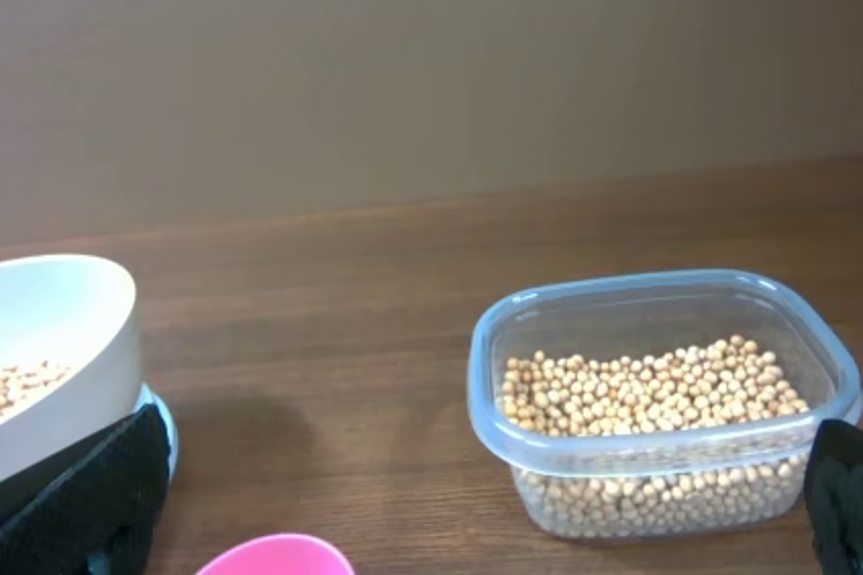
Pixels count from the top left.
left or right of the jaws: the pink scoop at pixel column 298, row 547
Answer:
left
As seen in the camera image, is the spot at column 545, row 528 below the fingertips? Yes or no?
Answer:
yes
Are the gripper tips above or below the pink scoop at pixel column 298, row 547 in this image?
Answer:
above
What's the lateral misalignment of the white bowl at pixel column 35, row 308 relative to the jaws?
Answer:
25.7 centimeters to the left
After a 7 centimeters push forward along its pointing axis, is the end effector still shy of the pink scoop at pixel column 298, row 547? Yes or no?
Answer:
yes
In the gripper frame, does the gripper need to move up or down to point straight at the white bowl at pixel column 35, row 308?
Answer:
down
